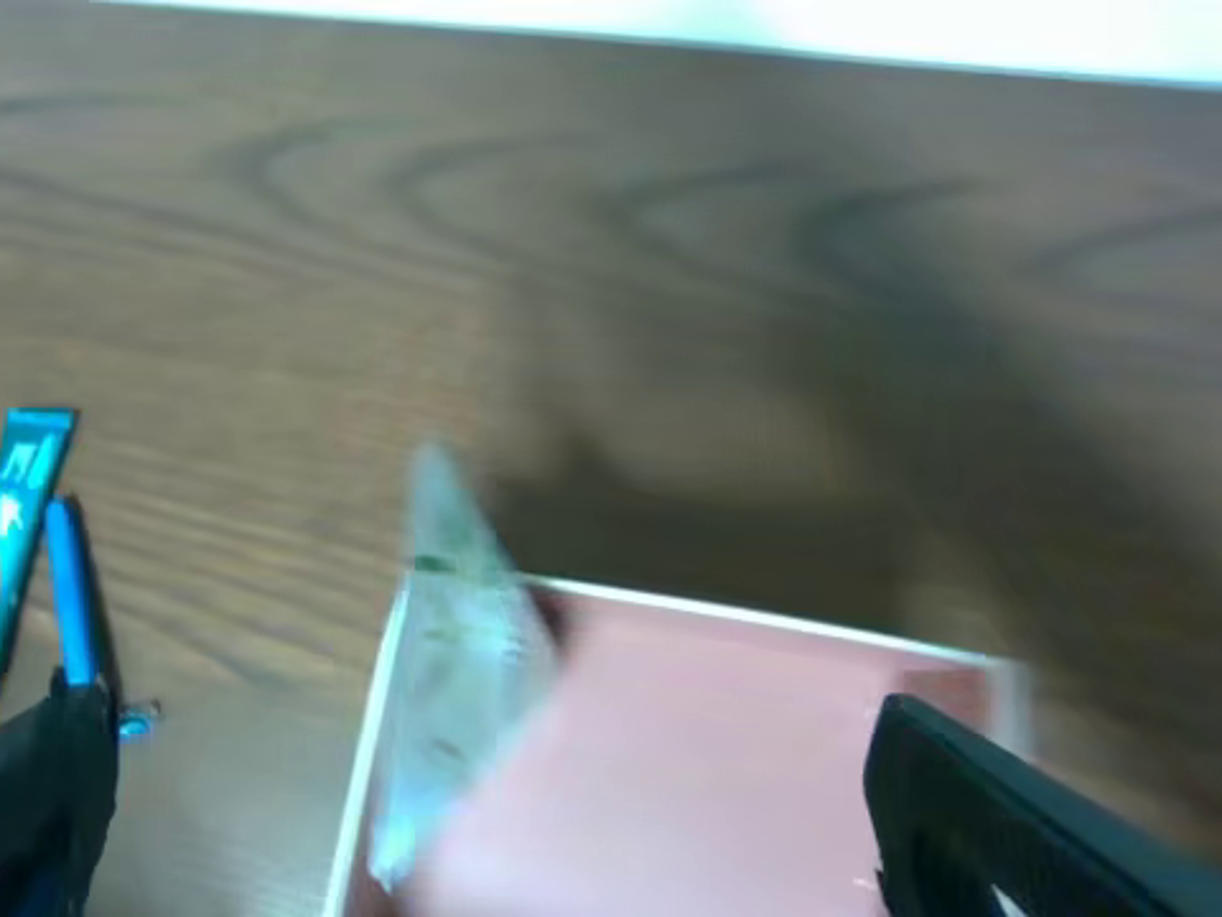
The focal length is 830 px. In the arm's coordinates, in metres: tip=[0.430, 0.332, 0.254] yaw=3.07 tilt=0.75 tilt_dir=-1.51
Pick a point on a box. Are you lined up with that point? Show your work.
Box: pixel (668, 801)
Spot straight below the gripper: (566, 735)
Offset right in the picture ≈ 0.040 m
Offset up in the picture ≈ -0.024 m
Picture right, in the arm's axes = (cos(yaw), sin(yaw)) = (cos(3.07), sin(3.07)) = (-0.997, 0.072)
Picture up, in the arm's axes = (-sin(yaw), cos(yaw)) = (-0.072, -0.997)
Move = offset right × picture right + offset up × picture up = 0.040 × (-0.997, 0.072) + (-0.024) × (-0.072, -0.997) = (-0.038, 0.027) m
Target = tip + move = (0.430, 0.332) + (-0.038, 0.027) = (0.392, 0.359) m
Length of the move = √((-0.038)² + 0.027²) = 0.047 m
Lined up (within 0.02 m)? 0.047 ≥ 0.02, so no
